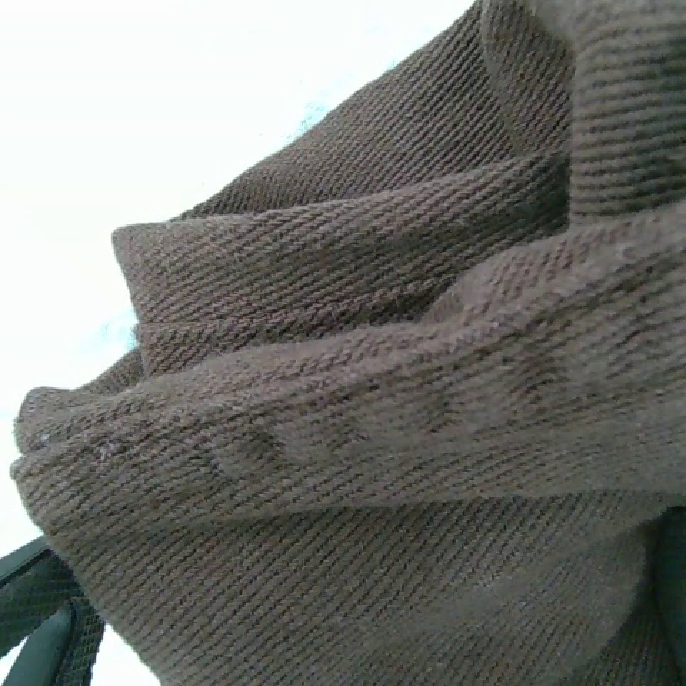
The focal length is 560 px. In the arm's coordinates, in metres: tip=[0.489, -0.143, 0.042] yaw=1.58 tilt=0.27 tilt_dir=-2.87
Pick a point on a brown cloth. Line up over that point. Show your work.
Brown cloth: pixel (510, 315)
Spot straight below the gripper: (383, 541)
Offset right in the image ≈ 0.015 m
Offset up in the image ≈ 0.043 m
Image right, in the arm's axes = (cos(yaw), sin(yaw)) = (cos(1.58), sin(1.58)) = (-0.009, 1.000)
Image up, in the arm's axes = (-sin(yaw), cos(yaw)) = (-1.000, -0.009)
Move = offset right × image right + offset up × image up = 0.015 × (-0.009, 1.000) + 0.043 × (-1.000, -0.009) = (-0.043, 0.015) m
Target = tip + move = (0.489, -0.143) + (-0.043, 0.015) = (0.446, -0.128) m
Length of the move = √((-0.043)² + 0.015²) = 0.046 m
Lined up before the move (within 0.02 m)? 0.046 ≥ 0.02, so no
